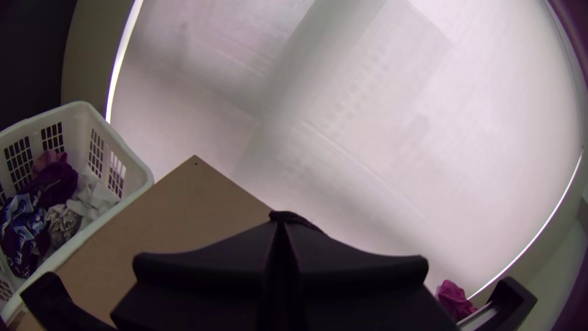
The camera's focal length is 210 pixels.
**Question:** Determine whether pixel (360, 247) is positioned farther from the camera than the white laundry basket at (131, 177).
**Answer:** yes

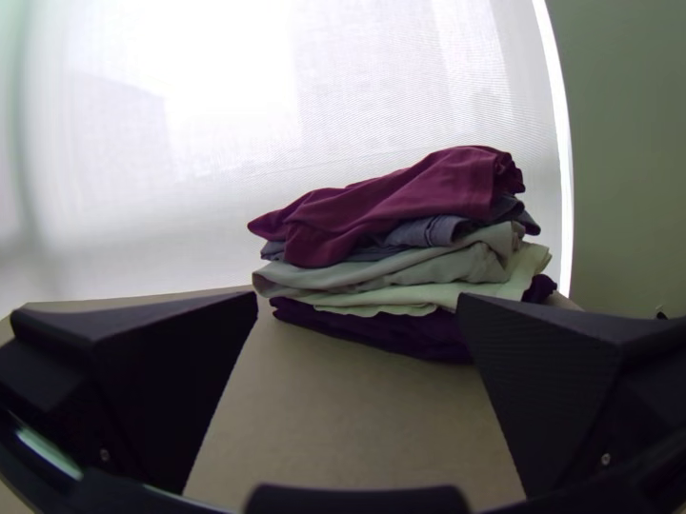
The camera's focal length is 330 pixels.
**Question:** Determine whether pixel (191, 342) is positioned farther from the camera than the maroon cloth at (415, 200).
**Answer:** no

